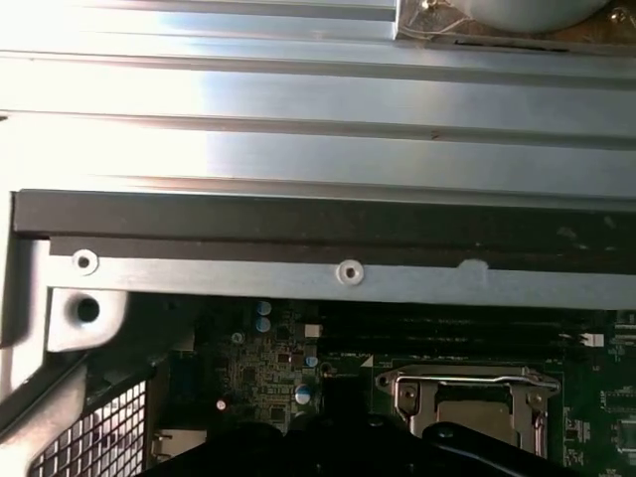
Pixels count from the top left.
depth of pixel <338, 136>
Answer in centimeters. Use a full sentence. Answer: From the viewpoint of this photo, pixel <338, 136> is 25.2 centimeters away.
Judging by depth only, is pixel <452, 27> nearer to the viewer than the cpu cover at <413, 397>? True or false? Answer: False.
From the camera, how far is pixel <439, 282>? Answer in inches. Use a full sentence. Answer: Pixel <439, 282> appears at a camera distance of 2.9 inches.
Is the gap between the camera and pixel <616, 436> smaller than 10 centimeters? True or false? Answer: False.
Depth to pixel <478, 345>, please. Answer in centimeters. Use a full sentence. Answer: The z-distance from the camera to pixel <478, 345> is 21.8 centimeters.
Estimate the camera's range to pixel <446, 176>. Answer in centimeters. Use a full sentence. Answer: From the viewpoint of this photo, pixel <446, 176> is 25.0 centimeters away.
